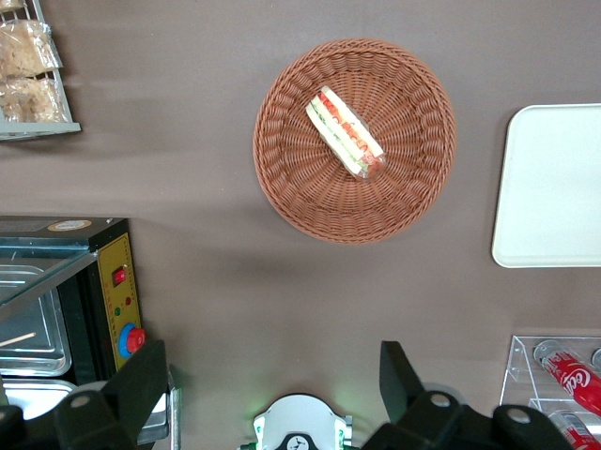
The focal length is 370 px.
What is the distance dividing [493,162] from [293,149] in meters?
0.322

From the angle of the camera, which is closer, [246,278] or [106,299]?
[106,299]

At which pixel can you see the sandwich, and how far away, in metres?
(346, 133), 0.480 metres

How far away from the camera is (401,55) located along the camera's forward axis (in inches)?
19.22

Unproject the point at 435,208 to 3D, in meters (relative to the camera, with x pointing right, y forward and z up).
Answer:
(0.221, 0.608, 0.036)

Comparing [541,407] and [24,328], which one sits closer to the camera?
[24,328]

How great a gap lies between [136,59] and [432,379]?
768 mm

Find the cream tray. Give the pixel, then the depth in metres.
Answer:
(555, 187), 0.589 metres

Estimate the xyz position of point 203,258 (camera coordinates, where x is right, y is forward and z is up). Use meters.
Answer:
(-0.178, 0.651, -0.051)

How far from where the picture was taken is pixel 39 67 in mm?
531

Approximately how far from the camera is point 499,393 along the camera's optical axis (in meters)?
0.710

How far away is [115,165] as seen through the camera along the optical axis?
1.994 ft

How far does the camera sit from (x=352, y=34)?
53.7cm

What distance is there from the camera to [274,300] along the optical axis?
670 mm

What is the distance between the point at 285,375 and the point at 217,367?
0.136 m

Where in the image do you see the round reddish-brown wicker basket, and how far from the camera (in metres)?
(291, 184), 0.590 metres

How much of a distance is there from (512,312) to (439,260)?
0.175 meters

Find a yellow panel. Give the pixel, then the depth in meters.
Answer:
[117,301], 0.594 meters

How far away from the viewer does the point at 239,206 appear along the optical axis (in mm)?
621

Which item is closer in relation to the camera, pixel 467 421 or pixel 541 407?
pixel 467 421

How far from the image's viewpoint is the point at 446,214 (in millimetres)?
610
